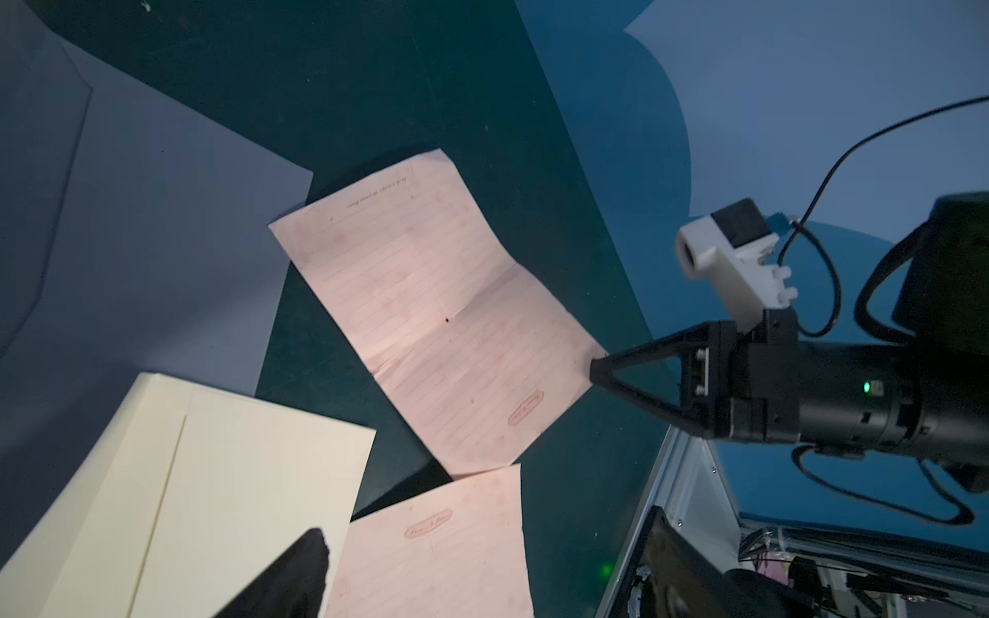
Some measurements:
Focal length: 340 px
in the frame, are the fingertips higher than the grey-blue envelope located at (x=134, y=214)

No.

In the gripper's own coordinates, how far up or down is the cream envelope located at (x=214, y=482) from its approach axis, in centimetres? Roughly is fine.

The TCP, moving up or down in the tool frame to center on the cream envelope located at (x=214, y=482), needs to go 5 cm down.

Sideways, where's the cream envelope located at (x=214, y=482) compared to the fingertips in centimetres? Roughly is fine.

Maybe 13 cm left.

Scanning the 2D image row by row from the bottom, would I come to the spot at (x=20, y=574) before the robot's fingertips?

Yes.

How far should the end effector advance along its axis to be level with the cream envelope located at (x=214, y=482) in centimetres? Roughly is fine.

Roughly 6 cm ahead of the tips.

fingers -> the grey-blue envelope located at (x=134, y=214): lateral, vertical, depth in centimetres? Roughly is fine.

Move 17 cm left, 6 cm up and 11 cm forward.

